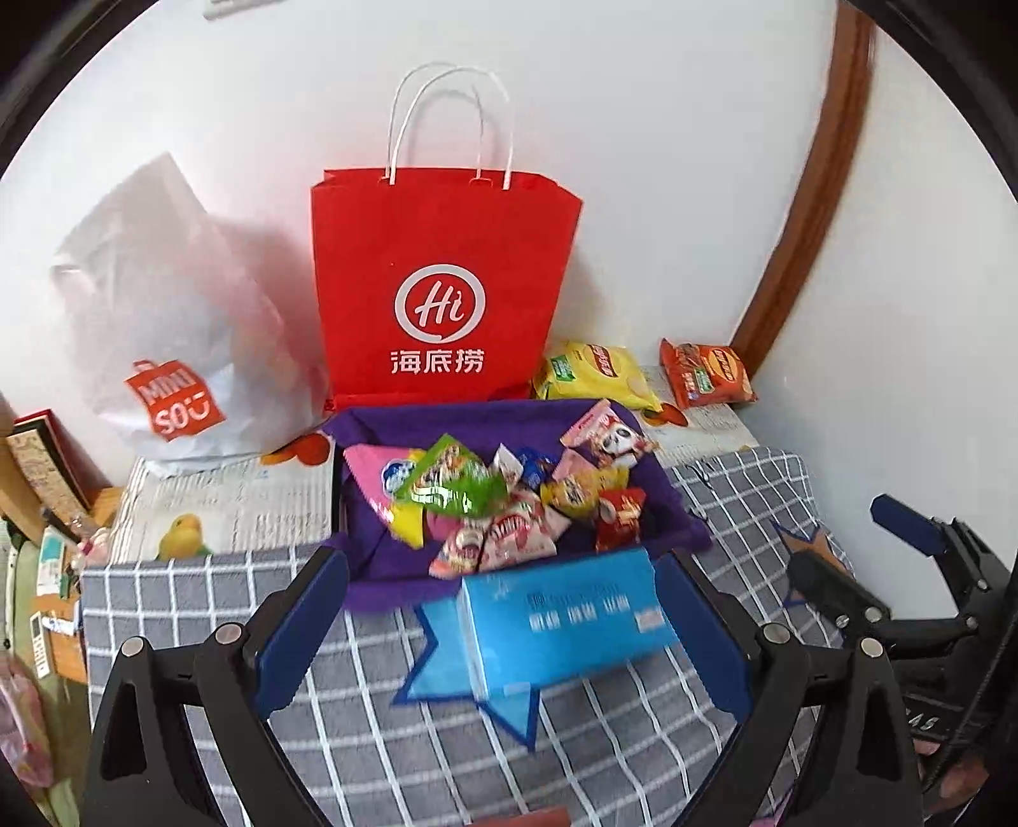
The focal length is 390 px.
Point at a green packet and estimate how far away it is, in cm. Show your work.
Location: (450, 481)
Edges: (416, 462), (487, 515)
Span in pixels = √((487 − 416)² + (515 − 462)²) = 89 px
Physical span ≈ 7.2 cm
Distance = focal length × physical span / span in pixels = 390 × 7.2 / 89 = 31.6 cm
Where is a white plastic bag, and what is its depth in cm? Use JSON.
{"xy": [182, 357], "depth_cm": 24.2}
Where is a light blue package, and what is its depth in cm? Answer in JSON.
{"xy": [539, 627], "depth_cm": 24.4}
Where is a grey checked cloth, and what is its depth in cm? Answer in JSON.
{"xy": [630, 739], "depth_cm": 23.2}
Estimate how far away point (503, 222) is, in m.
0.294
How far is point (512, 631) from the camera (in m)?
0.240
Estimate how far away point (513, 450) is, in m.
0.431
